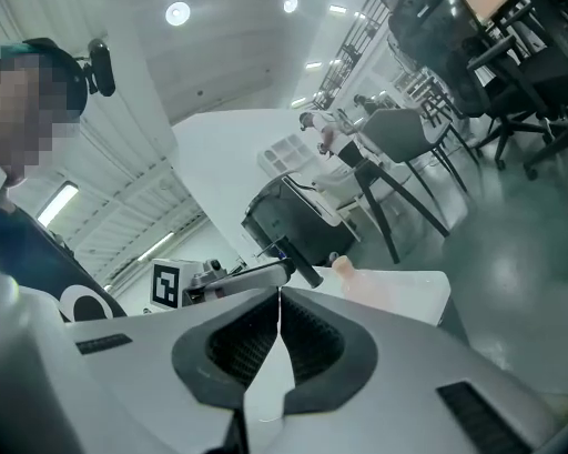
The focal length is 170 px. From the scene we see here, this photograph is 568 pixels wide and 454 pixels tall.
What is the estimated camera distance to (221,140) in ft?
8.499

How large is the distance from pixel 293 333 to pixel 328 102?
25.049 ft

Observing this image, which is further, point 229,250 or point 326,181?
point 229,250

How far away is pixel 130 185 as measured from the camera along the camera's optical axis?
1907mm

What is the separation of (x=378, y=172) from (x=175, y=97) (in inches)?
224.78

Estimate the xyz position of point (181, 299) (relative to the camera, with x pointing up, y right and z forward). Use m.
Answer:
(-0.091, -0.124, 0.181)

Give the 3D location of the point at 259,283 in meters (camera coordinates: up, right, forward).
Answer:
(-0.067, -0.029, 0.194)

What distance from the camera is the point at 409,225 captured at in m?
1.171

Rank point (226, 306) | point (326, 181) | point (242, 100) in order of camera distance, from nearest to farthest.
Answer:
point (226, 306), point (326, 181), point (242, 100)

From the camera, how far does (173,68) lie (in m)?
2.651

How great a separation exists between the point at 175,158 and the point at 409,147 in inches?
100.24

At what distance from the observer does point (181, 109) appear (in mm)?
3954

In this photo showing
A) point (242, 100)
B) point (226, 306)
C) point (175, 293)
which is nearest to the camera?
point (226, 306)

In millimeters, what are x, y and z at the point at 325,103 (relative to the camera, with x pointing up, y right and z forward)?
(5000, 1766, 5678)

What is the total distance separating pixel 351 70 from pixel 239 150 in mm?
5140

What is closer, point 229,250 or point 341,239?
point 341,239

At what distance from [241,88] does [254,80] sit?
24.45 inches

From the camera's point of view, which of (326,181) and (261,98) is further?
(261,98)

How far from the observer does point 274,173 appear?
282.0cm

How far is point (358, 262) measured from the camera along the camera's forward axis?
4.560 feet

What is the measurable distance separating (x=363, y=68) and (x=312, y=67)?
125.51 inches

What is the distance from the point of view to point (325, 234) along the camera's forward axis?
5.389ft

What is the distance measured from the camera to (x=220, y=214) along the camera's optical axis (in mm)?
2031
